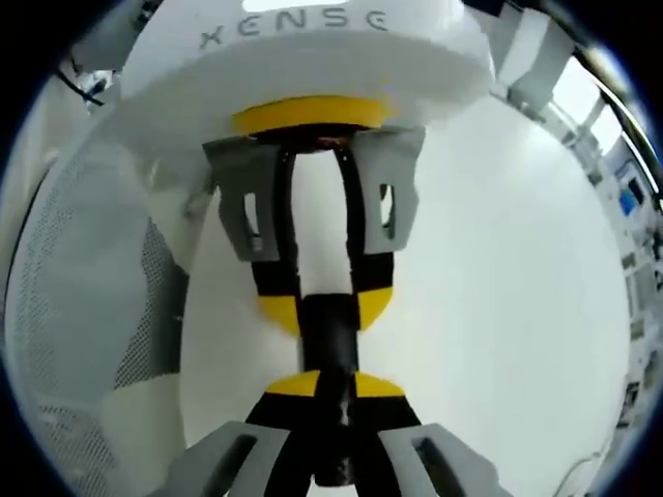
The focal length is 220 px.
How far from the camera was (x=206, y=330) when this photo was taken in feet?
0.491

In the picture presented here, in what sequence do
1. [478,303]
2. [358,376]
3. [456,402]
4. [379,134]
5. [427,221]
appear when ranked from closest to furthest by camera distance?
1. [379,134]
2. [358,376]
3. [456,402]
4. [478,303]
5. [427,221]

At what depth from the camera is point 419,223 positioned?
0.193 meters

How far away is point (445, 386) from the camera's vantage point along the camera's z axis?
0.464 ft

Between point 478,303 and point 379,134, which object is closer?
point 379,134

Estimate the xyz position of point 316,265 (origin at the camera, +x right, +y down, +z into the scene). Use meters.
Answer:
(-0.014, 0.000, 0.174)

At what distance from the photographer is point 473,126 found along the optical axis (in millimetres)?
284

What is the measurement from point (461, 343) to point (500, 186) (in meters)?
0.229

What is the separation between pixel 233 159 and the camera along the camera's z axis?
76mm

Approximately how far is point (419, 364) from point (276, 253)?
133mm

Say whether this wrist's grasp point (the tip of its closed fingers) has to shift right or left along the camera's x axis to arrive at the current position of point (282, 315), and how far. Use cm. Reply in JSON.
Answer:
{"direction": "left", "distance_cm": 4.2}

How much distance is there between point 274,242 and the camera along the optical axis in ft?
0.332

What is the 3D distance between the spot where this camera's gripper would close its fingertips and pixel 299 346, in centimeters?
4.3

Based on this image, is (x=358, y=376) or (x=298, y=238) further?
(x=298, y=238)

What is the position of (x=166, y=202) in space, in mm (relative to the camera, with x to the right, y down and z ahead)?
(-625, -237, 619)

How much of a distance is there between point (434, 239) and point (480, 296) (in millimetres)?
70

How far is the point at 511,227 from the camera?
0.202m

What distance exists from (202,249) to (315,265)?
0.107 meters

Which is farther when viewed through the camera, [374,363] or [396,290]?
[396,290]

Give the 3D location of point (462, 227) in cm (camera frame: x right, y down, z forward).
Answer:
(13.3, -4.0, 19.5)

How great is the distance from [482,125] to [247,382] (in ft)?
1.756

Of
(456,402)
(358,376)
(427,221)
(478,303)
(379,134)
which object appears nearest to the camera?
(379,134)

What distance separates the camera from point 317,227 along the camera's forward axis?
18.6 centimetres

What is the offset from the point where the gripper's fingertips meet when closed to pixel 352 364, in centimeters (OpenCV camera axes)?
(0.2, 1.2, 1.0)

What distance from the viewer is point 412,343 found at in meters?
0.155

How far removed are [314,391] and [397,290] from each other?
11.2 centimetres

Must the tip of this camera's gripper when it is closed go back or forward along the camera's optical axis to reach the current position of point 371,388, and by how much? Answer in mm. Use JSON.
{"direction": "back", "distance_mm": 45}
